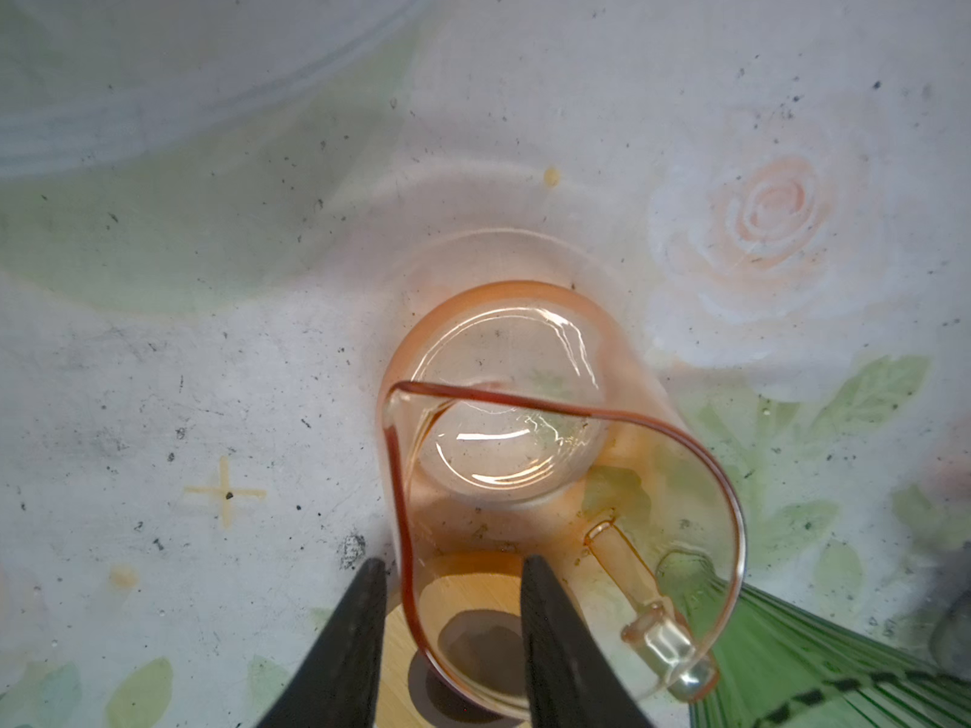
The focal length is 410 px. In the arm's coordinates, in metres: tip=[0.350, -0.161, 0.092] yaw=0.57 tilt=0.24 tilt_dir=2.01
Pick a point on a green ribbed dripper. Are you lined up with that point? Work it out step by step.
Green ribbed dripper: pixel (808, 673)
Going straight down, the gripper lands at: (445, 434)
Error right in the image ≈ 0.100 m
Error up in the image ≈ -0.038 m
Image right, in the arm's axes = (cos(yaw), sin(yaw)) = (cos(0.57), sin(0.57)) = (0.842, 0.540)
Image up, in the arm's axes = (-sin(yaw), cos(yaw)) = (-0.540, 0.842)
Move = error right · image right + error up · image up = 0.100 · (0.842, 0.540) + (-0.038) · (-0.540, 0.842) = (0.105, 0.022) m
New position = tip + move = (0.350, -0.161) + (0.105, 0.022) = (0.455, -0.139) m
Distance to move = √(0.105² + 0.022²) = 0.107 m
Lined up (within 0.02 m)? 0.107 ≥ 0.02, so no
